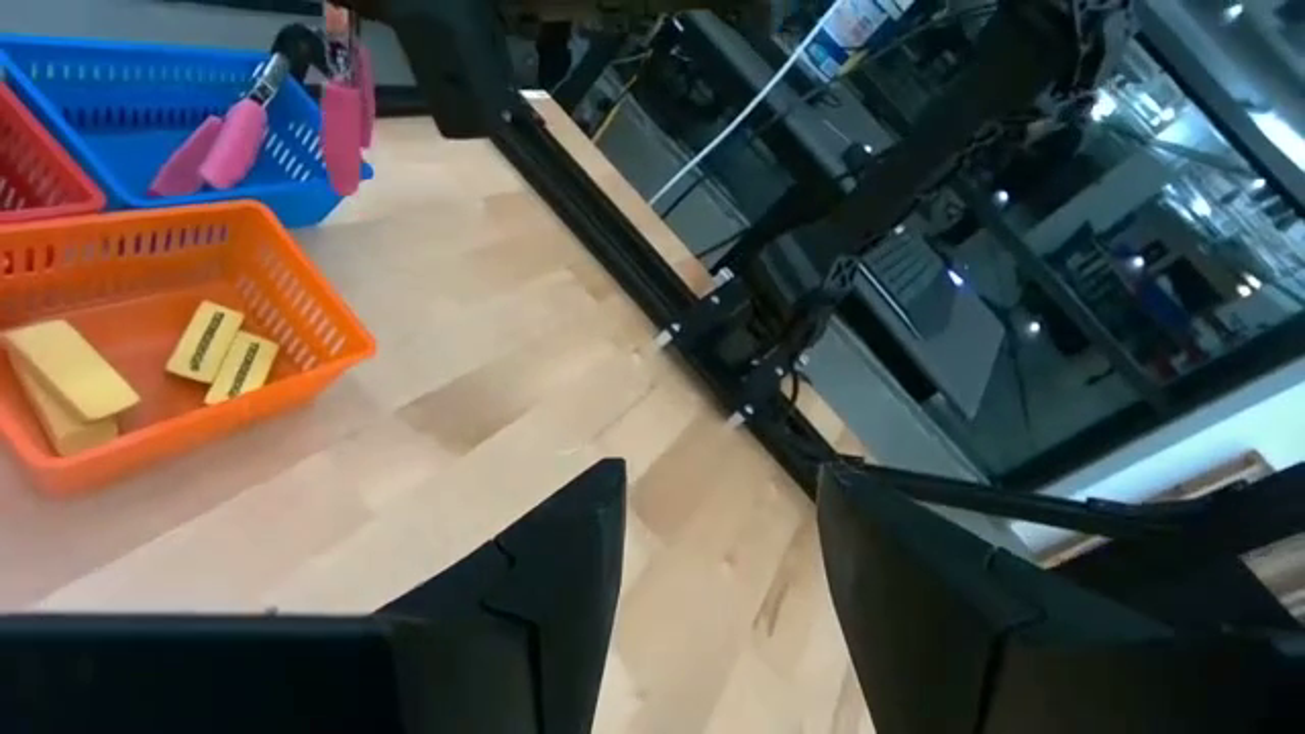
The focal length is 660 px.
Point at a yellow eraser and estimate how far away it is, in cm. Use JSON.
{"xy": [78, 378], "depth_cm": 29.2}
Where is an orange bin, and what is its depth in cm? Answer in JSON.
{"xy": [115, 272], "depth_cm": 32.9}
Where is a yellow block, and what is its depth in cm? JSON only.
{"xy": [251, 355], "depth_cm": 36.2}
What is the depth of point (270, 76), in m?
0.437
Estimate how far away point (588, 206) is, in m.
0.704
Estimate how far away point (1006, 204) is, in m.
3.224
